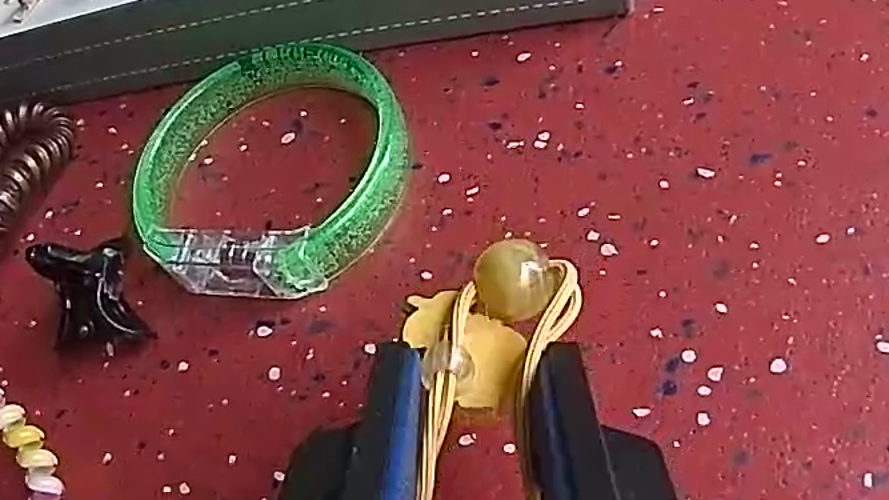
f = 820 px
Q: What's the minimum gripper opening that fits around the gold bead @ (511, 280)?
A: Approximately 0.013 m.
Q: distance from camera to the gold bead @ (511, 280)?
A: Approximately 0.130 m.
